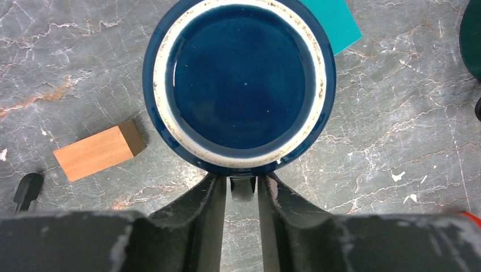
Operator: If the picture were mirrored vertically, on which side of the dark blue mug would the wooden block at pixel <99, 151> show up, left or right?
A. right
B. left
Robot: B
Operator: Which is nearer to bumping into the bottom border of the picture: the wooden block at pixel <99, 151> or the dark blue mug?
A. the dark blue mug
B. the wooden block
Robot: B
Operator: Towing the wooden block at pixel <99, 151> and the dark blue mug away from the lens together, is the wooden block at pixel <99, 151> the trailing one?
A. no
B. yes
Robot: A
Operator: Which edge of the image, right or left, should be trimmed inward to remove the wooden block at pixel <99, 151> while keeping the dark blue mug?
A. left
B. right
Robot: A
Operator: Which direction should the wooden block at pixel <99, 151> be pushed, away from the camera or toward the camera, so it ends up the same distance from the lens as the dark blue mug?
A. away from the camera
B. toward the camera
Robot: B
